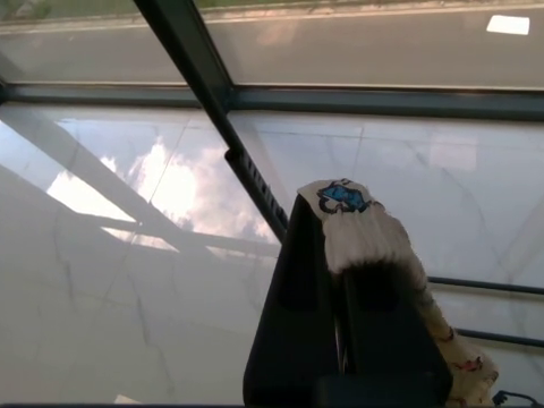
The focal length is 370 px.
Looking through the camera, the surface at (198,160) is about 1.4 m away.
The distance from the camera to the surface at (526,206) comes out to 1.1 m.
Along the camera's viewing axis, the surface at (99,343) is 1.2 m out.
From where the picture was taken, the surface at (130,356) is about 1.2 m away.
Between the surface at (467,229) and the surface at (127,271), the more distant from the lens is the surface at (127,271).
